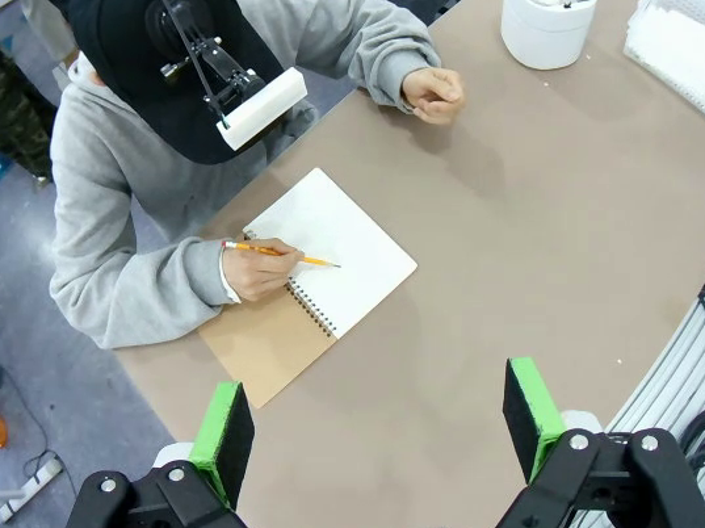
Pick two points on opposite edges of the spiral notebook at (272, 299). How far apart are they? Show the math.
Physical span: about 28.0 cm
Edges: (213, 351), (368, 217)
Apparent span = sqrt((368 - 213)^2 + (351 - 217)^2) = 205 px
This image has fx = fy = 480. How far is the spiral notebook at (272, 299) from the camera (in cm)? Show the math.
Distance from the camera = focal length * physical span / apparent span = 480 * 28.0 / 205 = 65.6 cm
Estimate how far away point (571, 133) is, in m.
0.635
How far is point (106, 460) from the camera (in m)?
1.449
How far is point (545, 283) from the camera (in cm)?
57.4
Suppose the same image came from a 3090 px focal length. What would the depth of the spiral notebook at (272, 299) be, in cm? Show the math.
Distance from the camera = focal length * physical span / apparent span = 3090 * 28.0 / 205 = 422.0 cm
